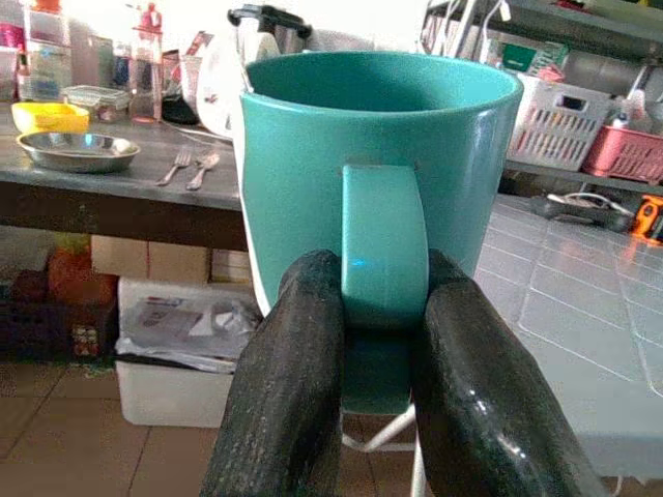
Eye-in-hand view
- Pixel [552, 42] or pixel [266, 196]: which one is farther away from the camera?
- Pixel [552, 42].
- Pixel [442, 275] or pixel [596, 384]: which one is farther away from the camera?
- Pixel [596, 384].
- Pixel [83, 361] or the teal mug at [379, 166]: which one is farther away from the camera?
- Pixel [83, 361].
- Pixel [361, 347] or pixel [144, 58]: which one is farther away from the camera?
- Pixel [144, 58].
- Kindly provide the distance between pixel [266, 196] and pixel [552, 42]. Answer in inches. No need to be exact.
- 52 in.
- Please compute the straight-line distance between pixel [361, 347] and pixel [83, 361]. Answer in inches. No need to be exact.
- 56 in.
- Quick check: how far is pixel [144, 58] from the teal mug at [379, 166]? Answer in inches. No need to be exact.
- 43 in.
